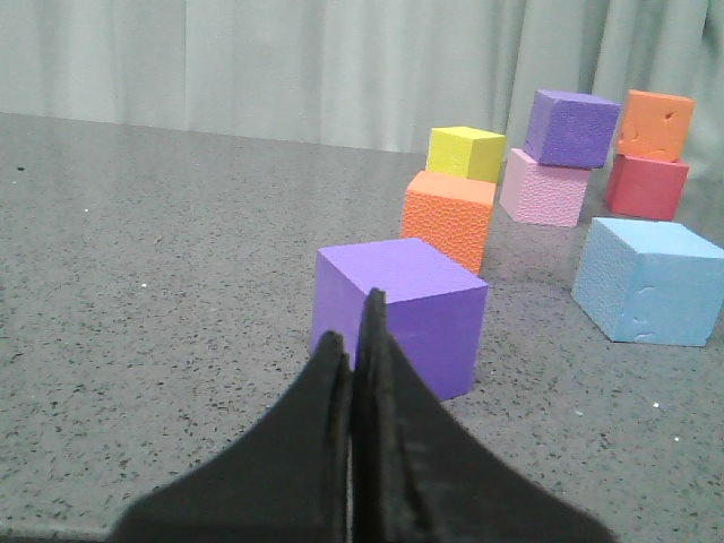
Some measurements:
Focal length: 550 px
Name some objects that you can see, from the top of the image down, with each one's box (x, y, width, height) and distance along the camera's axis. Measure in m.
- purple cube: [524, 89, 96, 80], 0.493 m
- orange cube: [618, 90, 77, 72], 0.568 m
- yellow cube: [426, 127, 80, 56], 0.602 m
- pink cube: [500, 148, 91, 78], 0.521 m
- red cube: [605, 155, 84, 66], 0.581 m
- orange cube: [400, 171, 97, 104], 0.378 m
- light blue cube: [571, 218, 153, 128], 0.321 m
- purple cube: [311, 238, 177, 161], 0.239 m

